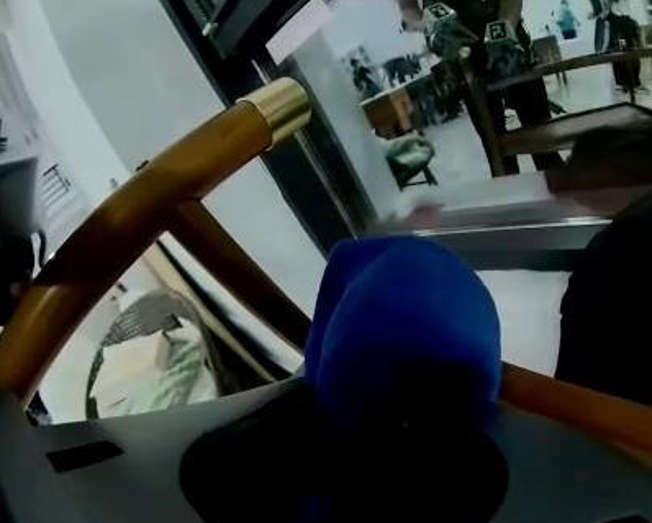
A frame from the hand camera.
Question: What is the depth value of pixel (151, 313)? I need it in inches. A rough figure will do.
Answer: 27

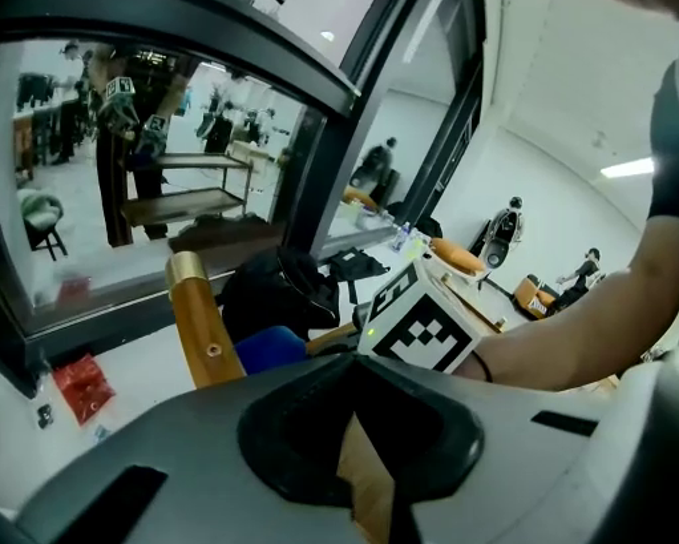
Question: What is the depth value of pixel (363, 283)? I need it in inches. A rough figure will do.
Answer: 40

